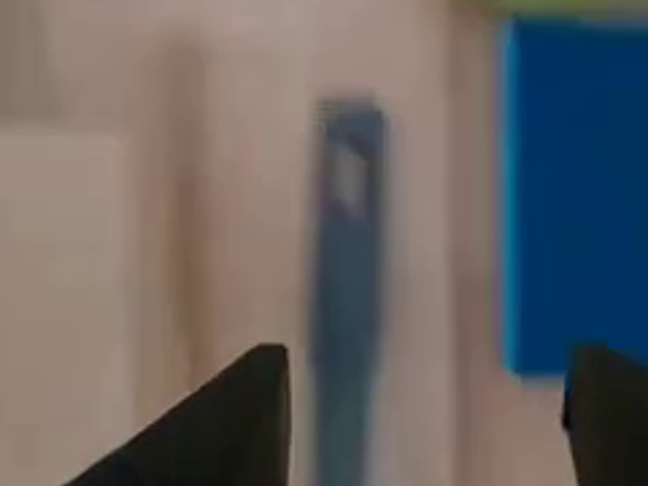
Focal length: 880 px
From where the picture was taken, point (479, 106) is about 0.262 m away.
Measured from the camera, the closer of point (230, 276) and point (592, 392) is point (592, 392).
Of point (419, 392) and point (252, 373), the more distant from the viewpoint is point (419, 392).
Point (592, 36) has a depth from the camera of 0.249 m.
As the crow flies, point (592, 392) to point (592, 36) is 0.179 m.
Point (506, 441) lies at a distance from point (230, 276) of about 0.098 m.
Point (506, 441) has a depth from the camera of 0.266 m.
